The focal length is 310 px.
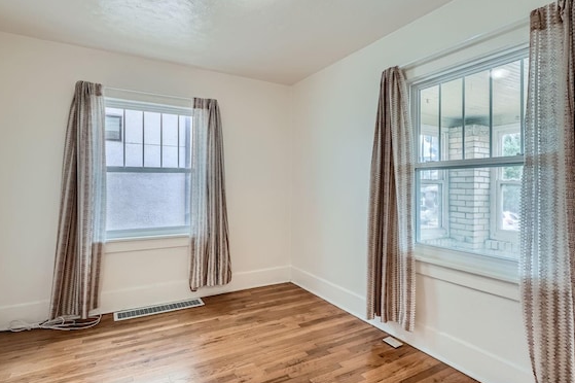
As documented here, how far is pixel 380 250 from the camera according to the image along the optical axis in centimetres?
260

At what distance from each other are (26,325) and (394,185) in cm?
341

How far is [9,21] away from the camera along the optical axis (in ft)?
7.94

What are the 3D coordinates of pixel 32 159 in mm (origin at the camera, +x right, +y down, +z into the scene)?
(-2319, -296, 2749)

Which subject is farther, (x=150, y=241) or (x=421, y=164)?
(x=150, y=241)

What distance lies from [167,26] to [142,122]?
1.13 meters

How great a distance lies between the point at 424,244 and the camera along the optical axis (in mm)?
2480

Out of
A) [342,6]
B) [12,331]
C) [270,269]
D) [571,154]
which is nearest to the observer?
[571,154]

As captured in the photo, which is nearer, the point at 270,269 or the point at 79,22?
the point at 79,22

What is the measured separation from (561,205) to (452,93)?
3.72 ft

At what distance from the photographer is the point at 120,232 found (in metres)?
3.18

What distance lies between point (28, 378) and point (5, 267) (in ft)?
3.86

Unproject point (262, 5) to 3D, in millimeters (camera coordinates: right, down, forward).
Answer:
(-180, -1343, 2185)

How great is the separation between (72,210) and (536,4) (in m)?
3.78

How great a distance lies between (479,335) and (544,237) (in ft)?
2.70

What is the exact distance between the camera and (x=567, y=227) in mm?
1568

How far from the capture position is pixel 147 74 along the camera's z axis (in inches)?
126

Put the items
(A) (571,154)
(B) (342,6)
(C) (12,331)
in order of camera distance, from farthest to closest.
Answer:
(C) (12,331) → (B) (342,6) → (A) (571,154)

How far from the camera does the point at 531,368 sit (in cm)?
179

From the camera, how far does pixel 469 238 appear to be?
7.29 ft

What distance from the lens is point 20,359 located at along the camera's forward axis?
87.4 inches

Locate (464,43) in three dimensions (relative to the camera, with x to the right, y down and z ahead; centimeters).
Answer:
(122, -102, 211)

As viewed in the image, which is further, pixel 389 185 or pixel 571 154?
pixel 389 185
